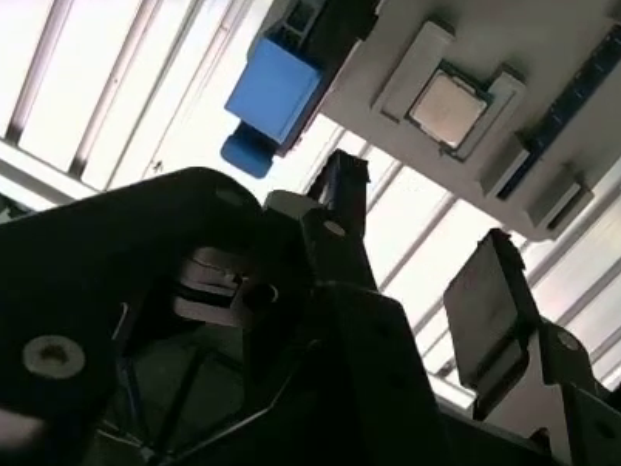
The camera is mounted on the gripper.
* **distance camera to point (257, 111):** 0.192 meters
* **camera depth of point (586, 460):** 0.082 meters
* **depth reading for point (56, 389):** 0.068 meters
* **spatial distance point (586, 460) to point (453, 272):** 0.317 meters
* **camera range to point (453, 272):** 0.394 meters
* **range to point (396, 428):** 0.074 meters
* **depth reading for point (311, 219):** 0.119 meters
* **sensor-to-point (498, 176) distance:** 0.331 meters
